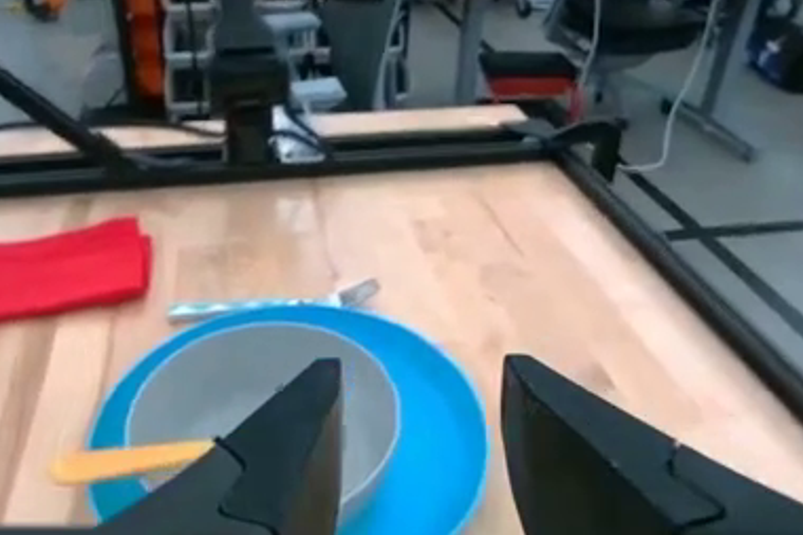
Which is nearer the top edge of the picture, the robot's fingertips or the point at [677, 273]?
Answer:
the point at [677, 273]
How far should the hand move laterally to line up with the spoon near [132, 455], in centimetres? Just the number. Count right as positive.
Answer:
-12.8
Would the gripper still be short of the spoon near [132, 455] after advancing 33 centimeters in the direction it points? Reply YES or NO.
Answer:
NO
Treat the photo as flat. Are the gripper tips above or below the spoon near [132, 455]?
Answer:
above
